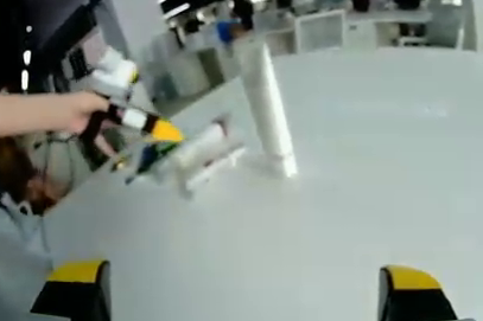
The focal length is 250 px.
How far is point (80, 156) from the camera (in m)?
1.649
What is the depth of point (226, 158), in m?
0.397
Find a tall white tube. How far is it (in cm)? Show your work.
Location: (259, 77)
Edge pixels: (253, 113), (283, 105)
Size in pixels = sqrt((283 - 253)^2 + (113 - 105)^2) = 31 px
Physical size ≈ 3.9 cm
Depth = focal length * physical size / size in pixels = 250 * 3.9 / 31 = 31.5 cm
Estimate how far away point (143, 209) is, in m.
0.388
